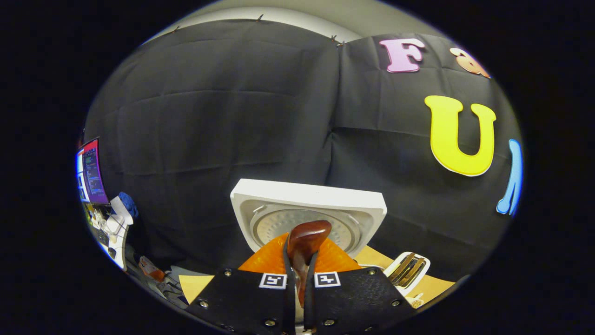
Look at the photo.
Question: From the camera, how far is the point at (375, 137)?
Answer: 53.8 centimetres

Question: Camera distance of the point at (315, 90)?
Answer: 63.6 centimetres

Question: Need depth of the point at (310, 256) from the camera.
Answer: 9.8 centimetres

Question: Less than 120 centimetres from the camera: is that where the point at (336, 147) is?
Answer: yep

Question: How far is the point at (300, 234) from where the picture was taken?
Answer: 9.5 centimetres

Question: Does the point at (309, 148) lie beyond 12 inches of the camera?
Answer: yep

